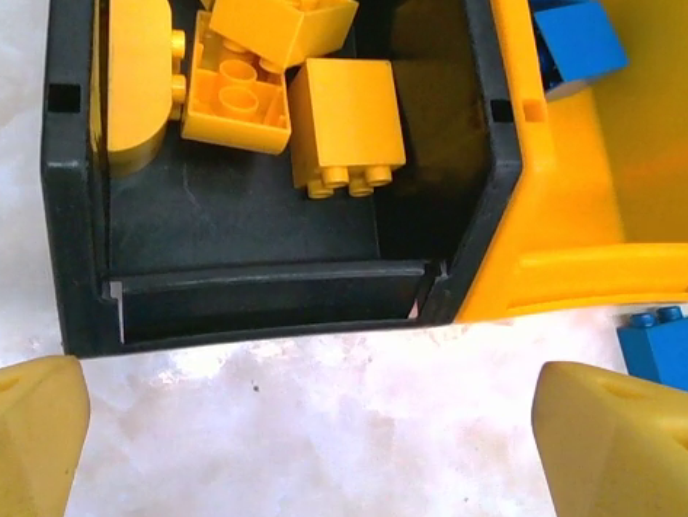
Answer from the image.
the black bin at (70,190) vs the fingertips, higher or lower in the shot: higher
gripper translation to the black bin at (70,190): left 0.052 meters, up 0.016 meters, forward 0.040 meters
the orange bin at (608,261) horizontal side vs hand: right
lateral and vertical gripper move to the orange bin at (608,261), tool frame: right 0.104 meters, down 0.040 meters
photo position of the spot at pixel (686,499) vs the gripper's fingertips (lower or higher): lower
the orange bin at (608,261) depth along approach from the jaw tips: 0.097 meters
